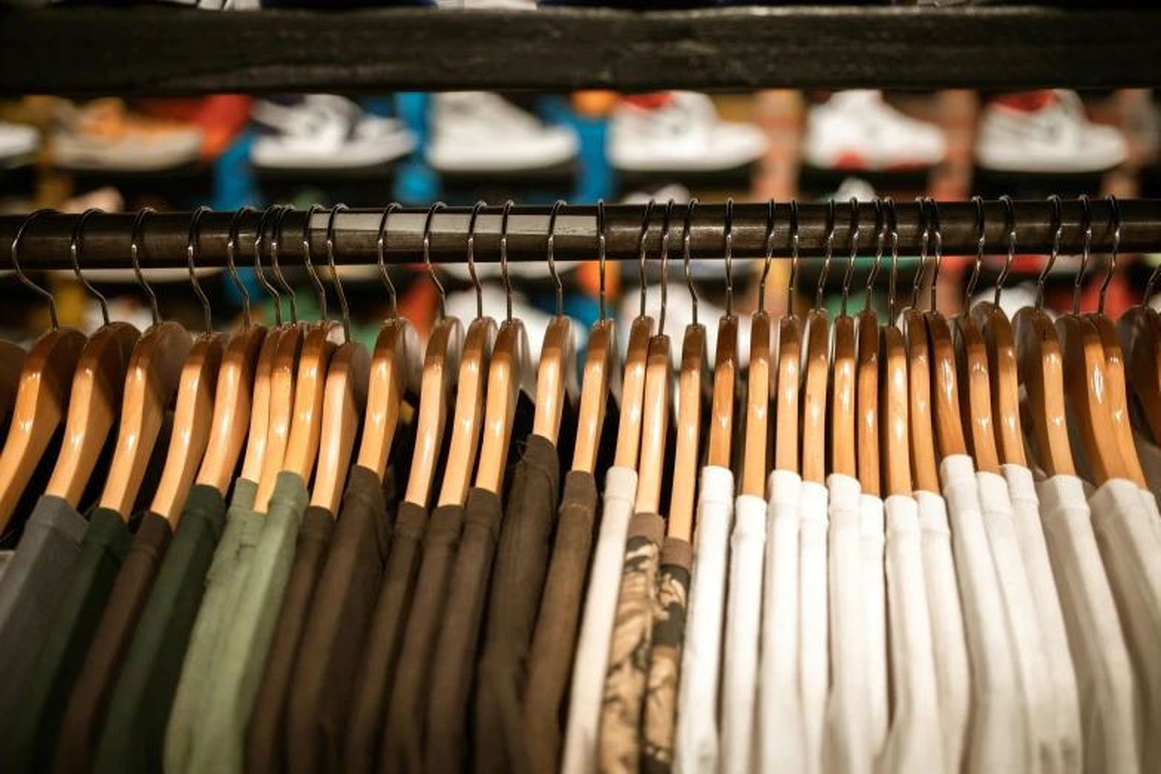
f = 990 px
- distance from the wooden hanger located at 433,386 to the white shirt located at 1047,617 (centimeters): 36.5
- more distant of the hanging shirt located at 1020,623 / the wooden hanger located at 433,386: wooden hanger
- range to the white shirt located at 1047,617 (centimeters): 50.8
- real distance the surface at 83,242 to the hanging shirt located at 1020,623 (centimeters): 57.4
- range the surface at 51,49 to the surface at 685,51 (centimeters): 37.0
